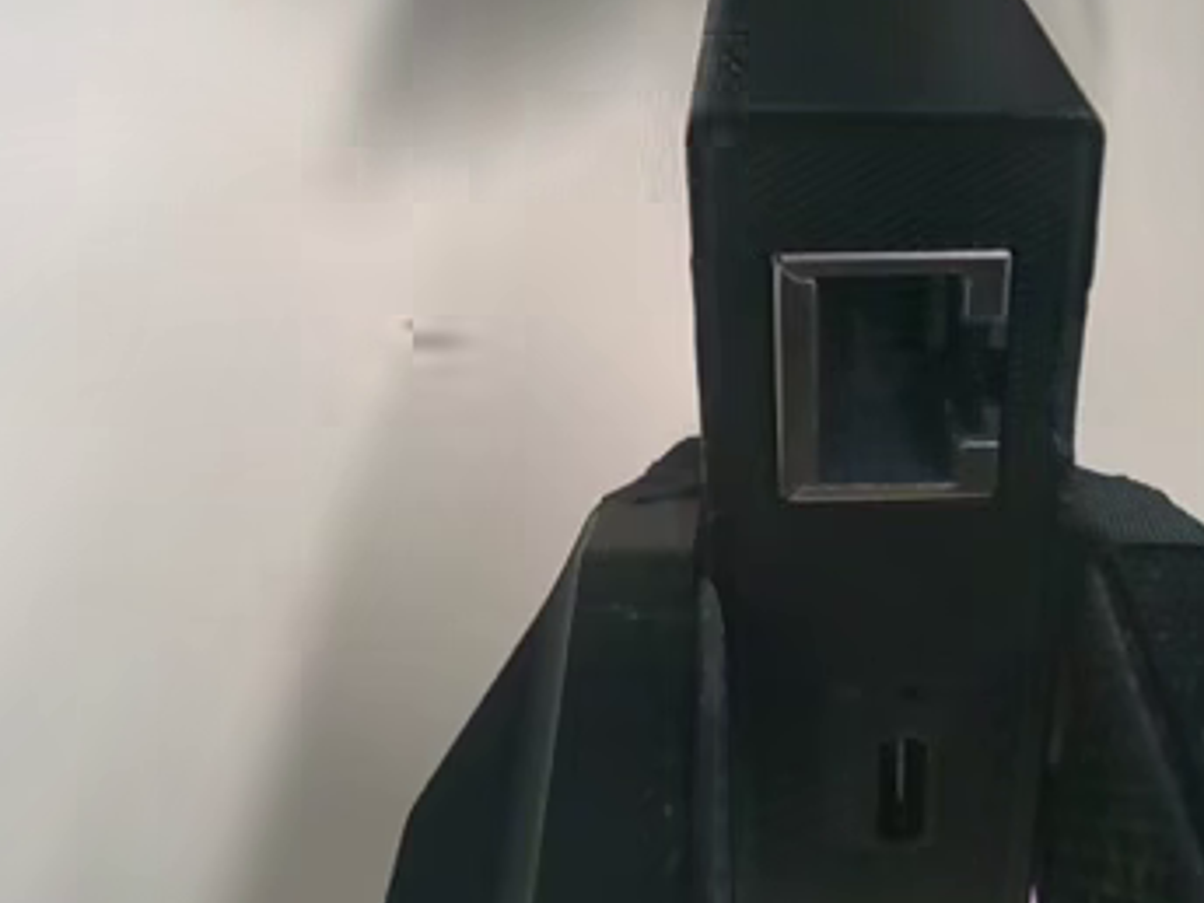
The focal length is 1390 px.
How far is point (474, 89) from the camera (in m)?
0.24
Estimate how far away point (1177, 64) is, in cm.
31.1
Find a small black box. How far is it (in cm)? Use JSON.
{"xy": [894, 134], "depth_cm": 7.2}
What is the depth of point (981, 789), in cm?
8.2
